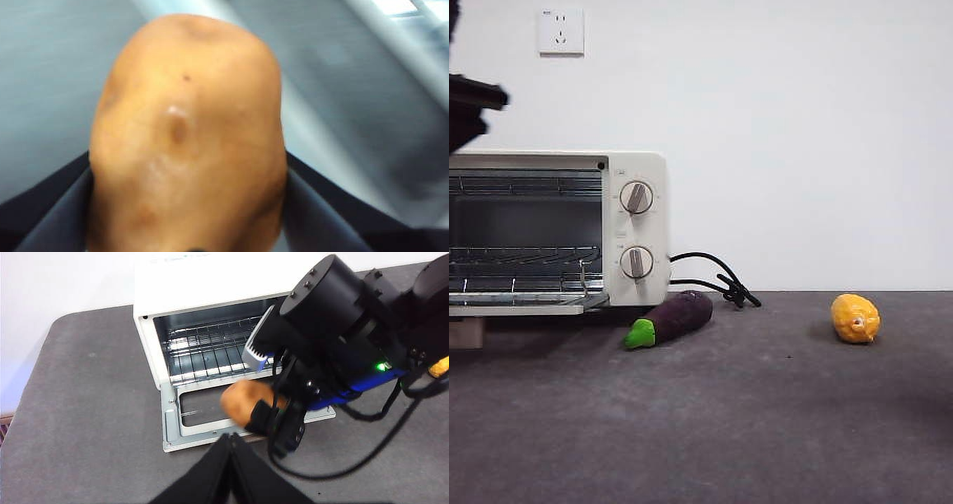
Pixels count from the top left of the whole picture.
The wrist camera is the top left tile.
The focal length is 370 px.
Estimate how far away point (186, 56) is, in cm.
9.4
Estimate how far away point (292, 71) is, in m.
0.30
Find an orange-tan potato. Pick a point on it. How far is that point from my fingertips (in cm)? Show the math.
Where the fingertips would meet: at (192, 155), depth ≈ 13.4 cm
Orange-tan potato: at (186, 142), depth ≈ 8.5 cm
Forward = object depth - fingertip depth = 8.5 - 13.4 = -4.9 cm
Right of the fingertips ≈ -0.1 cm
Down from the fingertips ≈ -1.2 cm
Straight-line distance = sqrt(forward^2 + right^2 + down^2) = sqrt((-4.9)^2 + (-0.1)^2 + (-1.2)^2) = 5.0 cm
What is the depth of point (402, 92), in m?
0.30
